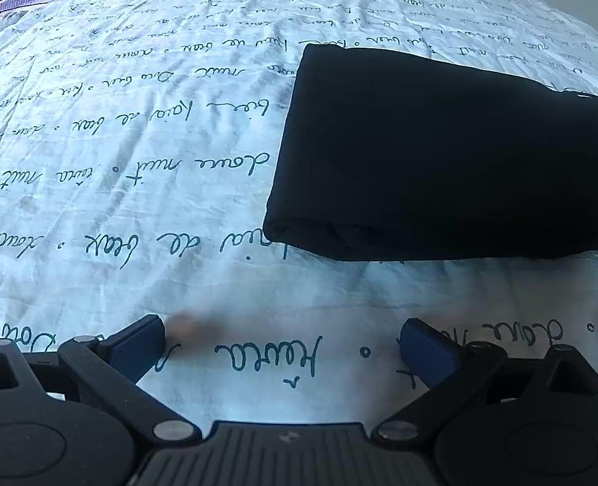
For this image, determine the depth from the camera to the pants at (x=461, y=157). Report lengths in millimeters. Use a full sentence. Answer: The range from the camera to the pants at (x=461, y=157) is 202 mm.
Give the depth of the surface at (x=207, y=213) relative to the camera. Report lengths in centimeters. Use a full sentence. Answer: The surface at (x=207, y=213) appears at a camera distance of 20.8 cm.
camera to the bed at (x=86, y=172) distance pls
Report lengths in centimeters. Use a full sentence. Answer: Relative to the camera, the bed at (x=86, y=172) sits at a depth of 23.7 cm.
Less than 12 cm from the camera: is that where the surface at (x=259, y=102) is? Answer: No
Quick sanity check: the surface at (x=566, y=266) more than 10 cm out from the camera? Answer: Yes
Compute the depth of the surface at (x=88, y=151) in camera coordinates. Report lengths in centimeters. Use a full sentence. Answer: From the viewpoint of this photo, the surface at (x=88, y=151) is 25.4 cm away.
